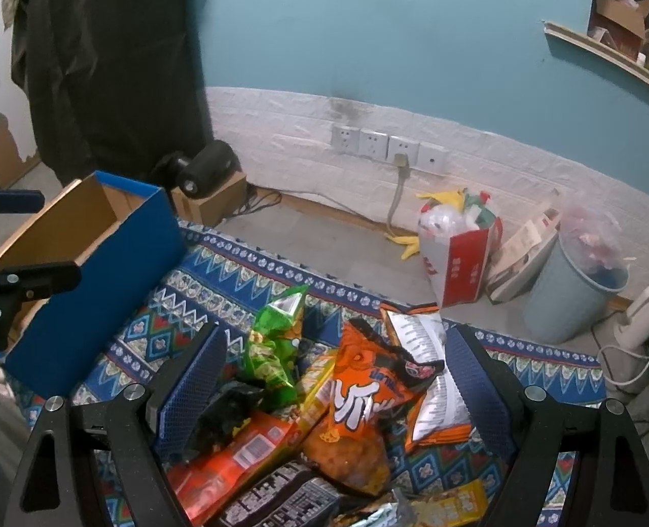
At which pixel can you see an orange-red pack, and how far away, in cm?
(234, 461), 20.9 cm

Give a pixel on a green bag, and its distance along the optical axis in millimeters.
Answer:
[275,349], 297 millimeters

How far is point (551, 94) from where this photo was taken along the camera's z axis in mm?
503

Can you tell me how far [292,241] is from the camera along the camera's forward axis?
1.00 meters

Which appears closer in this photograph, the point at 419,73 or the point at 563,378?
the point at 563,378

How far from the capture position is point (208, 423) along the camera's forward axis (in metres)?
0.23

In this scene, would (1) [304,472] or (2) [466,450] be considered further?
(2) [466,450]

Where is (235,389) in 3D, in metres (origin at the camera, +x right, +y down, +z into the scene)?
(-0.078, 0.111, 0.251)

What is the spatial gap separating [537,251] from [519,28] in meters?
0.55

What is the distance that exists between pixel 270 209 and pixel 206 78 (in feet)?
1.77

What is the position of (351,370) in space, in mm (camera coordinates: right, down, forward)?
(22, 91, 254)

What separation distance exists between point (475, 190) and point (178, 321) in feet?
2.46

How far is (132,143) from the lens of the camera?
2.552 ft

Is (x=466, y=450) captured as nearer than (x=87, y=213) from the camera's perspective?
Yes

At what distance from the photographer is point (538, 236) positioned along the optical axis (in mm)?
655

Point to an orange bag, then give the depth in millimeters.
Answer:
(371, 390), 231 millimeters

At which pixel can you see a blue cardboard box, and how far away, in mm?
(97, 289), 293 mm

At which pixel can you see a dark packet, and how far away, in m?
(280, 512), 0.176 m

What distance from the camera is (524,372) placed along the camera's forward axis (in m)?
0.29

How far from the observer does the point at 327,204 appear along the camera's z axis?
3.474 ft

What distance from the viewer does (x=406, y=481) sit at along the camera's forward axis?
0.25 meters

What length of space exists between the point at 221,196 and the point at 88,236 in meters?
0.60
